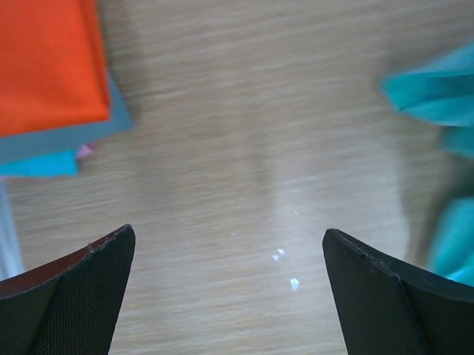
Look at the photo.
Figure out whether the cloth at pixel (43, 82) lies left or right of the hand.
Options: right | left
left
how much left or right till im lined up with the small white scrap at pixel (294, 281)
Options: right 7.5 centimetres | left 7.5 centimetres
right 7.5 centimetres
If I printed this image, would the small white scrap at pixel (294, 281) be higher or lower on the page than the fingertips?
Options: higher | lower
lower
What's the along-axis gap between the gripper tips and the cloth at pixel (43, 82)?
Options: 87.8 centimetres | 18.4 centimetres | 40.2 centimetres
18.4 centimetres
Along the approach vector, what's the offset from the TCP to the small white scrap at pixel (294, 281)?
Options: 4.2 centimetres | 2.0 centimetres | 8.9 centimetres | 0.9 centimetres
8.9 centimetres
